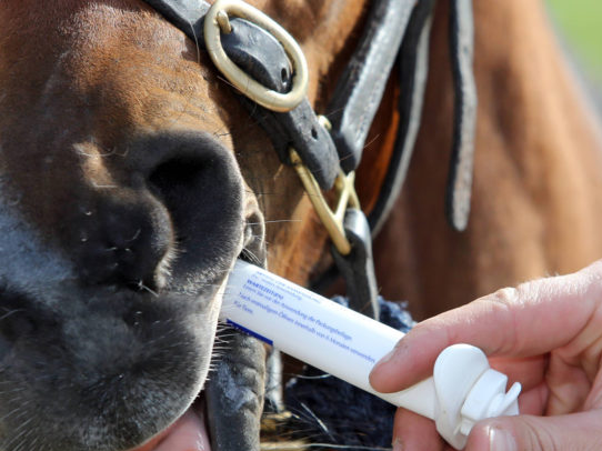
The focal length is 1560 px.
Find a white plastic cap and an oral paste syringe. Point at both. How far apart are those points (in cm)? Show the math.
White plastic cap: at (469, 392), depth ≈ 51.7 cm
Oral paste syringe: at (362, 350), depth ≈ 52.7 cm
Offset in the image plane ≈ 3.8 cm
Depth offset = 52.7 - 51.7 = 1.0 cm
Straight-line distance = √(offset in the image plane² + depth offset²) = √(3.8² + 1.0²) = 3.9 cm
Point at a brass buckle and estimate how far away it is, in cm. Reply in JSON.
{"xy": [322, 203], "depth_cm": 58.0}
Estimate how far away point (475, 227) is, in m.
0.68
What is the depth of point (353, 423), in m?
0.58
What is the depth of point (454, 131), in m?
0.66
